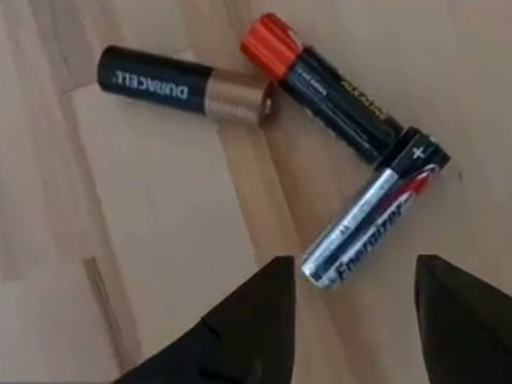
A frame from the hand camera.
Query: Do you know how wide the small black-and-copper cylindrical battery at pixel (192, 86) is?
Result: 0.5 inches.
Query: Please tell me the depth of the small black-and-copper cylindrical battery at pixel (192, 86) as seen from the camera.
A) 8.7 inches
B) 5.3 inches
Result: B)
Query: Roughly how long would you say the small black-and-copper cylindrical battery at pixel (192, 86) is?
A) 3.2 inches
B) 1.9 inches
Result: B)
